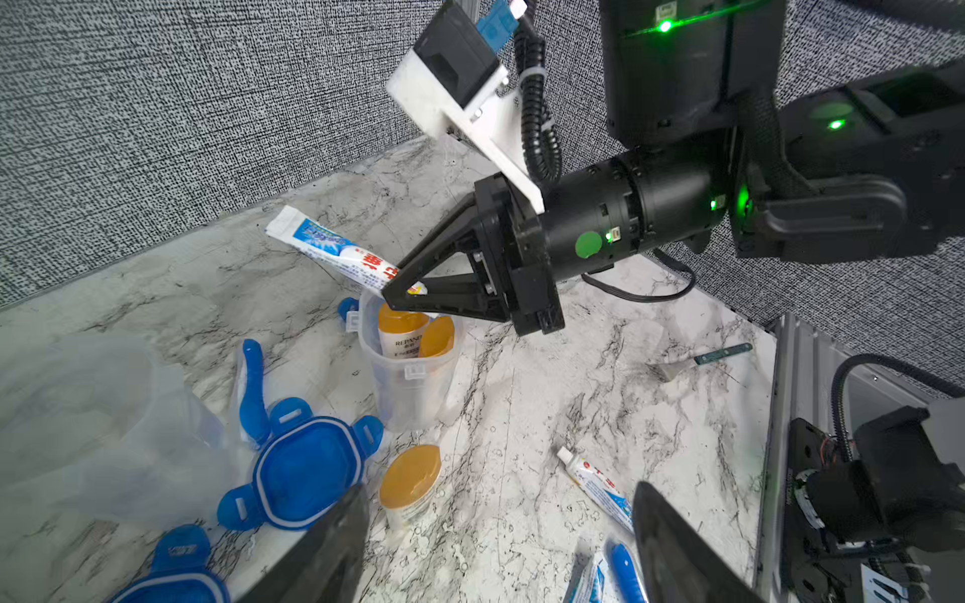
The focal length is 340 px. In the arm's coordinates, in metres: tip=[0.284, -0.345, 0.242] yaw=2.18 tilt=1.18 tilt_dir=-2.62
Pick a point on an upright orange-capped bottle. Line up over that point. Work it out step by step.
Upright orange-capped bottle: at (410, 480)
Going straight down, the gripper lands at: (431, 571)
Gap right in the picture ≈ -0.025 m
Gap up in the picture ≈ 0.032 m
Picture right, in the arm's axes = (cos(yaw), sin(yaw)) = (cos(2.18), sin(2.18)) = (-0.572, 0.820)
Picture up, in the arm's axes = (-sin(yaw), cos(yaw)) = (-0.820, -0.572)
Move = gap right × picture right + gap up × picture up = -0.025 × (-0.572, 0.820) + 0.032 × (-0.820, -0.572) = (-0.012, -0.039) m
Target = tip + move = (0.284, -0.345) + (-0.012, -0.039) = (0.272, -0.384) m
Length of the move = √((-0.012)² + (-0.039)²) = 0.041 m
Lined up before moving (within 0.02 m)? 0.041 ≥ 0.02, so no
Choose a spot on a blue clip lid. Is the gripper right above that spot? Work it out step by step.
Blue clip lid: at (306, 470)
Going straight down, the gripper lands at: (431, 571)
Gap right in the picture ≈ -0.115 m
Gap up in the picture ≈ 0.063 m
Picture right, in the arm's axes = (cos(yaw), sin(yaw)) = (cos(2.18), sin(2.18)) = (-0.572, 0.820)
Picture up, in the arm's axes = (-sin(yaw), cos(yaw)) = (-0.820, -0.572)
Move = gap right × picture right + gap up × picture up = -0.115 × (-0.572, 0.820) + 0.063 × (-0.820, -0.572) = (0.014, -0.130) m
Target = tip + move = (0.284, -0.345) + (0.014, -0.130) = (0.298, -0.475) m
Length of the move = √(0.014² + (-0.130)²) = 0.131 m
Lined up (within 0.02 m)? 0.131 ≥ 0.02, so no
